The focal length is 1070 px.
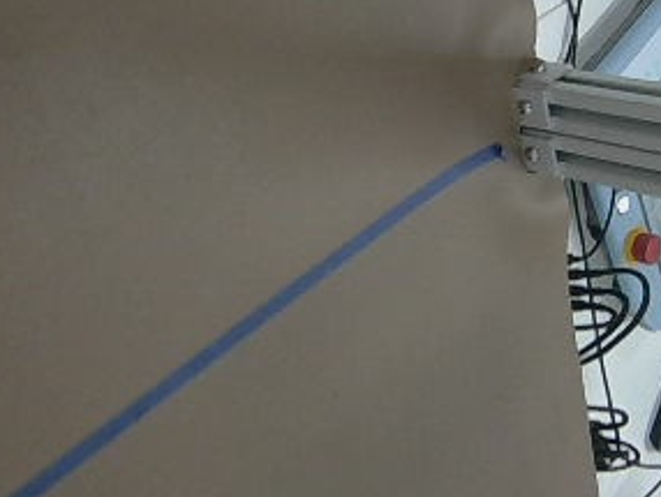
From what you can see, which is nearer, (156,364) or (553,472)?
(156,364)

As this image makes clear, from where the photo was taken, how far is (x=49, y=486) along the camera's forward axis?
472mm

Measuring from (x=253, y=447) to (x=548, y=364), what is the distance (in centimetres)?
26.0

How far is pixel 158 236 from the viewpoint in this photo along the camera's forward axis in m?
0.478

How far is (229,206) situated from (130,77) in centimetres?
8.3

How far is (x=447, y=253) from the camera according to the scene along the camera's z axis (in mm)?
623

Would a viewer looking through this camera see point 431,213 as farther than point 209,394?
Yes

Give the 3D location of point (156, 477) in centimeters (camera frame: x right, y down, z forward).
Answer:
(-7.9, 10.4, 51.1)

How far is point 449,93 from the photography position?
592 millimetres

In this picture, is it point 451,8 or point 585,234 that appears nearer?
point 451,8

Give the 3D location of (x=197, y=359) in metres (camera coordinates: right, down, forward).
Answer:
(-0.061, 0.051, 0.512)

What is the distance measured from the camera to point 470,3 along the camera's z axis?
0.587 meters

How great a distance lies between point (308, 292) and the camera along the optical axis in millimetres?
552

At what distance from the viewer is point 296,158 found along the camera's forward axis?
52.5 cm

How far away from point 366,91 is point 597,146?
0.153 metres

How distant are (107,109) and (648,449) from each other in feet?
2.680

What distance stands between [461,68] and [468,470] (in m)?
0.260

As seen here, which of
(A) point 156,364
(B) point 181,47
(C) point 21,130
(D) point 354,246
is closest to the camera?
(C) point 21,130

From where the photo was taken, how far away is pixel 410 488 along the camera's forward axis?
652 millimetres

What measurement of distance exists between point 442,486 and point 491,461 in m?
0.048

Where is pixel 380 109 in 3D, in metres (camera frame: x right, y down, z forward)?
(0.026, -0.072, 0.557)

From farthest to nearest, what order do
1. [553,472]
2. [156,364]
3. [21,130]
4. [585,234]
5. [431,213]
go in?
[585,234], [553,472], [431,213], [156,364], [21,130]

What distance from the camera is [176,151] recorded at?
47.4 cm
